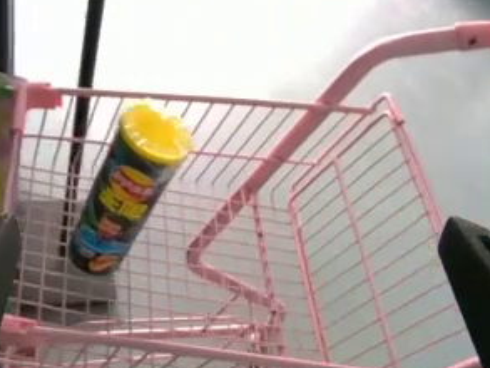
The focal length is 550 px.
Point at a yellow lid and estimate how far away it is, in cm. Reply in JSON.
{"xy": [156, 134], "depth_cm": 48.4}
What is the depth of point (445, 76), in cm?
228.4
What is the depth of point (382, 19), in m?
2.47
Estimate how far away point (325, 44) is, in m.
2.23
